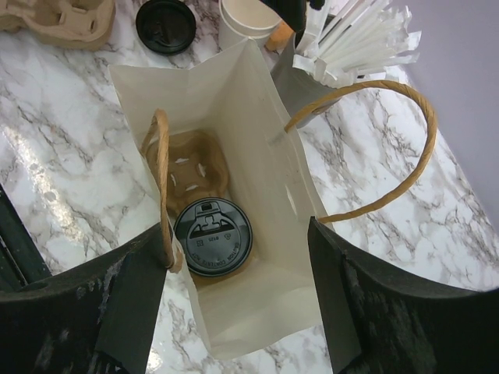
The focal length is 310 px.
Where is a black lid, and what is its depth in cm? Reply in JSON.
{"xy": [214, 233], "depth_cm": 33.6}
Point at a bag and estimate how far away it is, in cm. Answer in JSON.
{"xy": [226, 97], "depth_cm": 32.7}
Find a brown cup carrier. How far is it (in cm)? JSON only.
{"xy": [66, 23], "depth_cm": 44.3}
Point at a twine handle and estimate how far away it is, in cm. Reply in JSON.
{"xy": [408, 91], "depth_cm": 16.4}
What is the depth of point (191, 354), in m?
0.445
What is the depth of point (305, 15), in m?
0.266
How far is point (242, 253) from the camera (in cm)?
33.9
